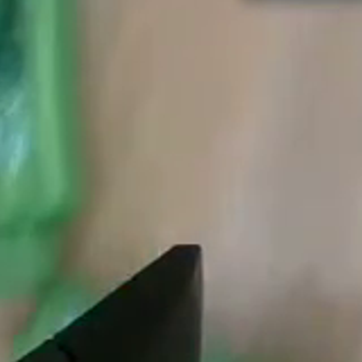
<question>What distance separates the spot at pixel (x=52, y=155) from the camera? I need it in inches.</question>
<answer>It's about 7.5 inches away.</answer>
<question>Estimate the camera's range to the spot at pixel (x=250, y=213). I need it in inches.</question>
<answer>7.8 inches.</answer>
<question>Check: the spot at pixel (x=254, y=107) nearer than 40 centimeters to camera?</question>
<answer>Yes</answer>
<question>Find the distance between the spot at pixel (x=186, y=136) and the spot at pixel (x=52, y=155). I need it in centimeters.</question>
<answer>It's about 3.7 centimeters.</answer>
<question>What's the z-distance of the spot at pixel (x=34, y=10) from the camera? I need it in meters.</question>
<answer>Depth: 0.195 meters.</answer>
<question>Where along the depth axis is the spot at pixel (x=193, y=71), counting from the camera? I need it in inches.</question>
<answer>8.2 inches from the camera.</answer>
